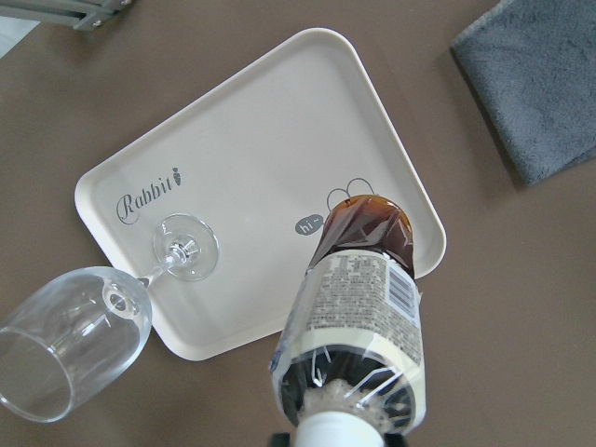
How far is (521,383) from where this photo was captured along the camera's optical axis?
1.274ft

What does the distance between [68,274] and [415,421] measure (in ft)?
0.766

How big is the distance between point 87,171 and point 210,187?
0.432 ft

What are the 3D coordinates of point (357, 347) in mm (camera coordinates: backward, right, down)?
(-157, 21, 46)

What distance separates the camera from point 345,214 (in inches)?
10.79

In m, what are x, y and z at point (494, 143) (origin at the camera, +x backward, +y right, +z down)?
(-0.331, 0.150, -0.060)

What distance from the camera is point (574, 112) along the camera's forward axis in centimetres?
30.2

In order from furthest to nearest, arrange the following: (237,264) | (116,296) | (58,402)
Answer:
(237,264) > (116,296) > (58,402)

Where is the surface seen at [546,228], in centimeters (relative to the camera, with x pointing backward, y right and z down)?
(-34.2, 19.6, 0.5)

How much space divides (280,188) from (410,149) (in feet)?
0.377

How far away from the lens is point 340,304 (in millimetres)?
179

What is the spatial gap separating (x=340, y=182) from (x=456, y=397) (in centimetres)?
23.4

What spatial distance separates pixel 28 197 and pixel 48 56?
15.0 cm

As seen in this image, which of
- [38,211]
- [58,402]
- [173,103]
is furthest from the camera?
[38,211]

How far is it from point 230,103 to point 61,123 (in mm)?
175

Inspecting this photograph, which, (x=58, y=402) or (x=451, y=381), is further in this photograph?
(x=451, y=381)

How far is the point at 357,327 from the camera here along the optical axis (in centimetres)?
16.4

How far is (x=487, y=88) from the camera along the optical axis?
1.006 feet

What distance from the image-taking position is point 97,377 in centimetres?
25.7

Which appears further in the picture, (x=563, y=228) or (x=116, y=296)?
(x=563, y=228)

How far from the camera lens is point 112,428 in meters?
0.537

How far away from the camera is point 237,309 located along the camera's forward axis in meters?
0.433

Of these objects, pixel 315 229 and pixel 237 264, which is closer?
pixel 315 229
